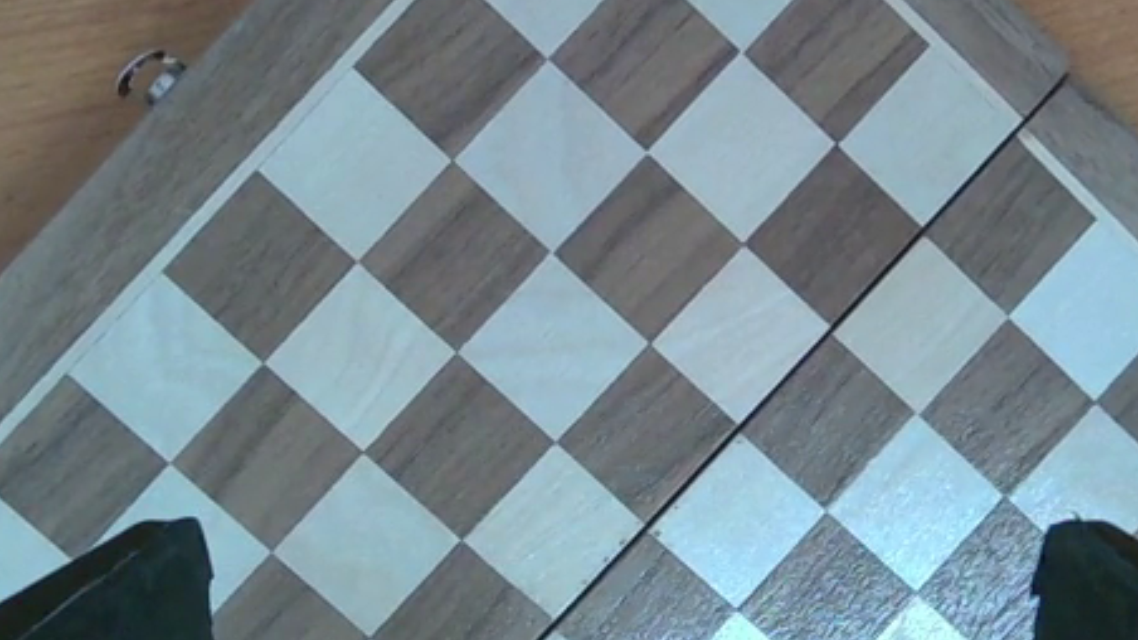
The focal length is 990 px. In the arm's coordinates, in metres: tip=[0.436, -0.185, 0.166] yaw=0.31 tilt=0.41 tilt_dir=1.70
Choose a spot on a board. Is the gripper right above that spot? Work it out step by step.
Board: pixel (623, 316)
Spot straight below the gripper: (582, 362)
Error right in the image ~ 0.008 m
Error up in the image ~ 0.010 m
Image right, in the arm's axes = (cos(yaw), sin(yaw)) = (cos(0.31), sin(0.31)) = (0.952, 0.305)
Image up, in the arm's axes = (-sin(yaw), cos(yaw)) = (-0.305, 0.952)
Move = error right * image right + error up * image up = 0.008 * (0.952, 0.305) + 0.010 * (-0.305, 0.952) = (0.005, 0.012) m
New position = tip + move = (0.436, -0.185) + (0.005, 0.012) = (0.441, -0.173) m
Distance to move = sqrt(0.005**2 + 0.012**2) = 0.013 m
Lined up (within 0.02 m)? 0.013 < 0.02, so yes
